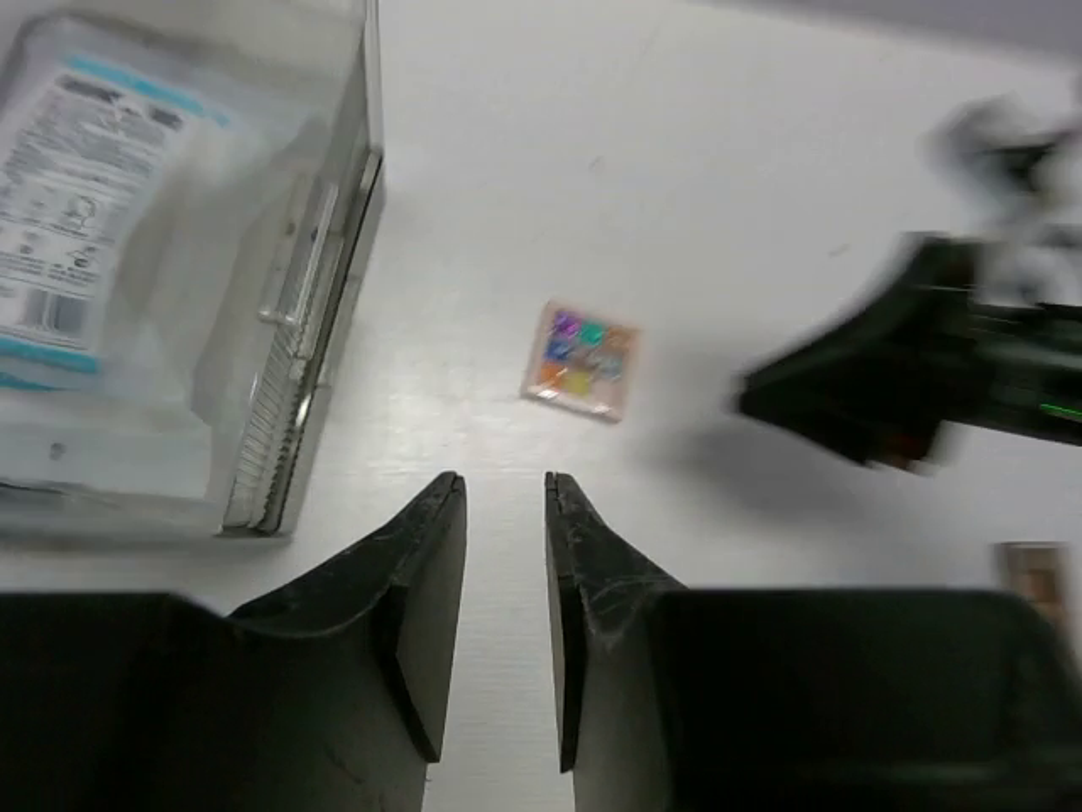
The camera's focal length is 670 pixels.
The segment joining the white-blue packet at (87,170) and the square palette at (579,359) has a length of 12.0 inches.
When the square palette at (579,359) and the white-blue packet at (87,170) are compared by camera distance, the farther is the square palette.
A gripper closing on the square palette at (579,359) needs an opening of about 2.8 inches.
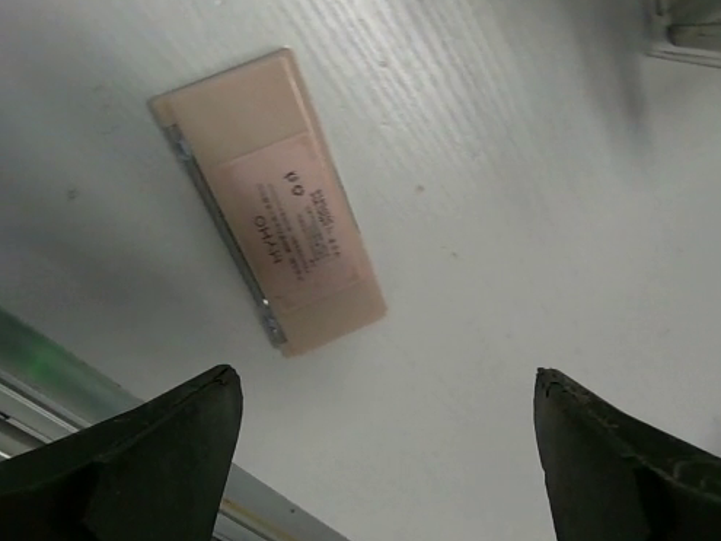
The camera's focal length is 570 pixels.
A gripper closing on the peach-pink flat compact at (268,201) needs an opening of about 1.8 inches.
